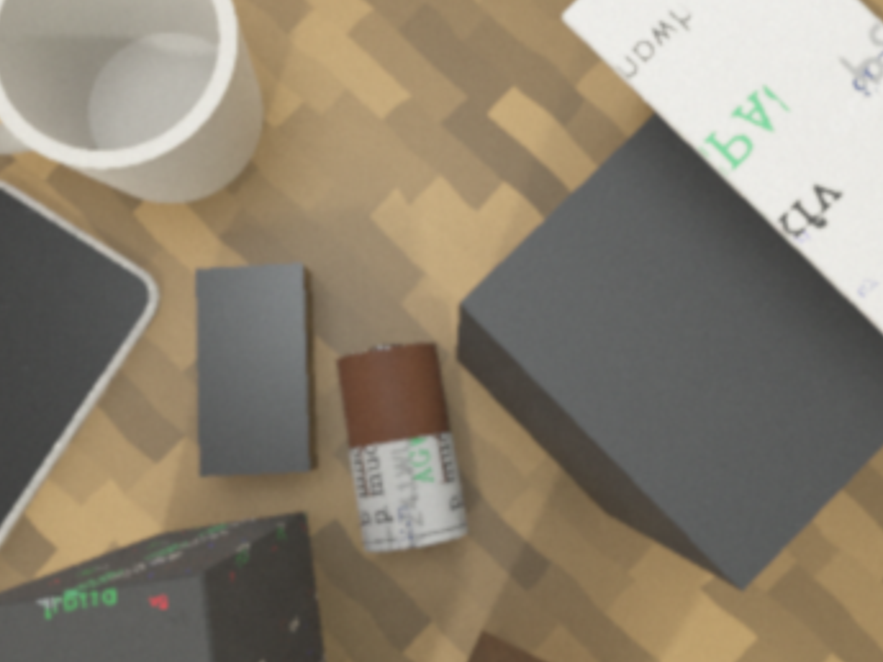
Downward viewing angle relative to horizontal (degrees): 85
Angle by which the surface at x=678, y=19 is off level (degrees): 18
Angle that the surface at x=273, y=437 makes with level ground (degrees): 0
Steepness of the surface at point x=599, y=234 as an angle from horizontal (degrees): 0
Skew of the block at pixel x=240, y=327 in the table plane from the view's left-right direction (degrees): 87
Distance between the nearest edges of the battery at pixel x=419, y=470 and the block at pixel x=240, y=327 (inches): 0.3
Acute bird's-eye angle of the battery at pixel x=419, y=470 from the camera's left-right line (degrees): 80
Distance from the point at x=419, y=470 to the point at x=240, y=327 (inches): 2.9
